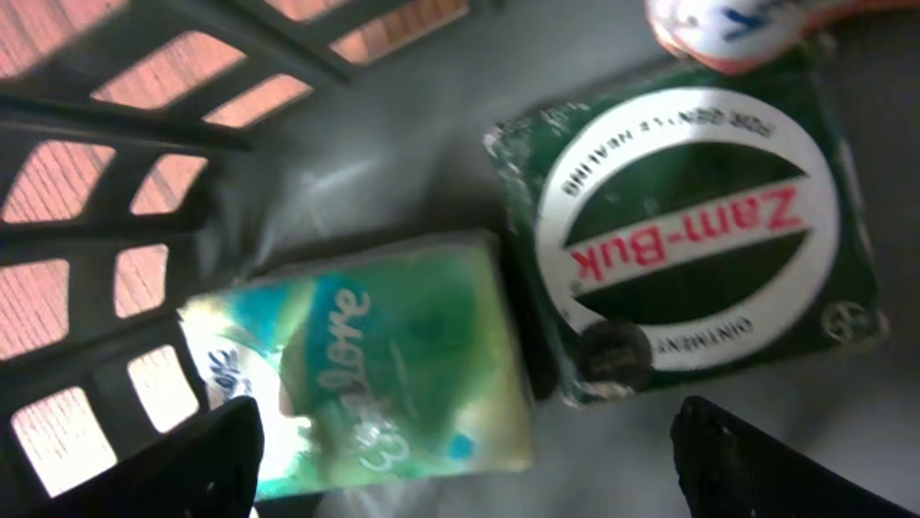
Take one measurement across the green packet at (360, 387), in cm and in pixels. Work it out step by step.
True size ≈ 5.0 cm
Endpoints: (334, 263), (381, 481)
Size in the image = √((381 − 334)² + (481 − 263)²) = 223 px
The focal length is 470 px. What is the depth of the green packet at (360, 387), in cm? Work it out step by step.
Depth = focal length × true size ÷ size in the image = 470 × 5.0 ÷ 223 = 10.5 cm
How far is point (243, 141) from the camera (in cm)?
11.0
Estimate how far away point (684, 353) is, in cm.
9.9
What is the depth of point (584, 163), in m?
0.094
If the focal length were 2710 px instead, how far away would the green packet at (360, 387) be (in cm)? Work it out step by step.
Depth = focal length × true size ÷ size in the image = 2710 × 5.0 ÷ 223 = 60.8 cm
